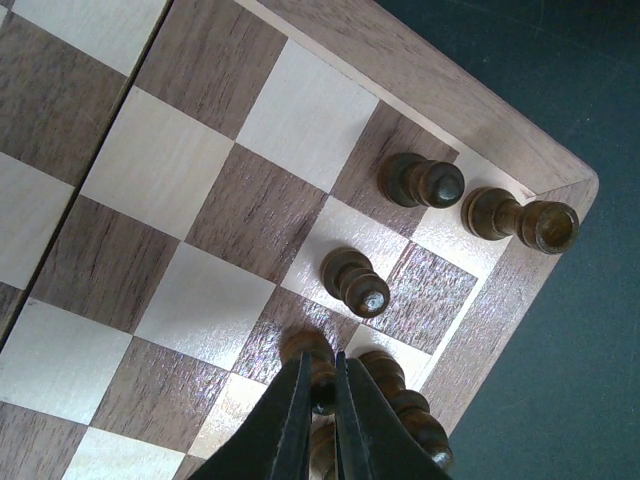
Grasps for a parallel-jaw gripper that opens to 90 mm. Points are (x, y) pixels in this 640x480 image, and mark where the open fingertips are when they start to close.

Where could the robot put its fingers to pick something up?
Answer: [[480, 272], [515, 153]]

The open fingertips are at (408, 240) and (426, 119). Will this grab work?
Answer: Yes

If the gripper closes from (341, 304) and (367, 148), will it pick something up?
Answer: No

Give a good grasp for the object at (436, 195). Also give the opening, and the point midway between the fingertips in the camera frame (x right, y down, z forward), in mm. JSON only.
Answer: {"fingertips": [[369, 210], [443, 142]], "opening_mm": 28, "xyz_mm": [24, -19, 110]}

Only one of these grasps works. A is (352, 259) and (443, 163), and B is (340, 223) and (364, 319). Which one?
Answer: B

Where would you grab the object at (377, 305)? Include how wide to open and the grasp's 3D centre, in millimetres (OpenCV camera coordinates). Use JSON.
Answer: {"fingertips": [[300, 321], [394, 229]], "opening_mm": 38, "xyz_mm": [8, 9, 113]}

